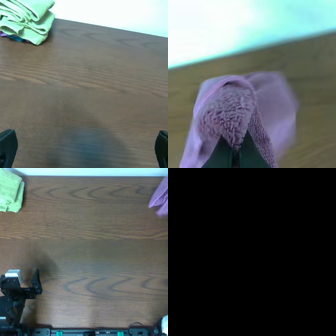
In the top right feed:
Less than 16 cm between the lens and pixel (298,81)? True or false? False.
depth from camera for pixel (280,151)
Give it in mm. 295 mm.
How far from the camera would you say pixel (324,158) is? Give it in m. 0.289 m.
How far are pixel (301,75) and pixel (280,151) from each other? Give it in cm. 16.6 cm.
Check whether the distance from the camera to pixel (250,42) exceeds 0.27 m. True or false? True.
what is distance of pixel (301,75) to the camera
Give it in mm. 350 mm.
